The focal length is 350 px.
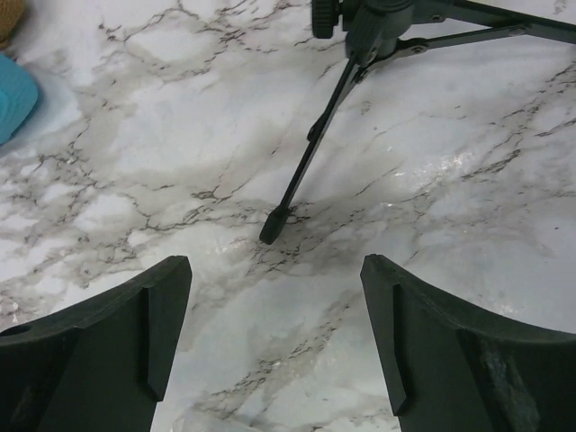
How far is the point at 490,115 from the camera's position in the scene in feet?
0.589

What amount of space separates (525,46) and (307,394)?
220 millimetres

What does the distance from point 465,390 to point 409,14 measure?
121mm

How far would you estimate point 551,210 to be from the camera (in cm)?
17.7

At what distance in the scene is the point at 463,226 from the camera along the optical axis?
18.5cm

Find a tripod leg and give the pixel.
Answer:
[310, 151]

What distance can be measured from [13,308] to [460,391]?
0.934 ft

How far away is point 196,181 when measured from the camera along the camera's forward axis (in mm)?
211

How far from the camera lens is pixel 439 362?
2.96 inches

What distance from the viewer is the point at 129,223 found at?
0.723 feet

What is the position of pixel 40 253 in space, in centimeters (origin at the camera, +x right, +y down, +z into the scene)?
(-16.8, 2.4, 23.4)

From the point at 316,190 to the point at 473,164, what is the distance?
8.3cm

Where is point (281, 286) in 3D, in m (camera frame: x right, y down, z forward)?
(-0.005, 0.040, 0.205)

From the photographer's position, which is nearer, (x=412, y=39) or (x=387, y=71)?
(x=412, y=39)

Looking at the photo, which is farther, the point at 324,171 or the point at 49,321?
the point at 324,171

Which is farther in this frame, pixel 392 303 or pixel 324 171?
pixel 324 171

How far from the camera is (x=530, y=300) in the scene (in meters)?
0.181

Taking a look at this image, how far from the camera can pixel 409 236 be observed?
7.50 inches
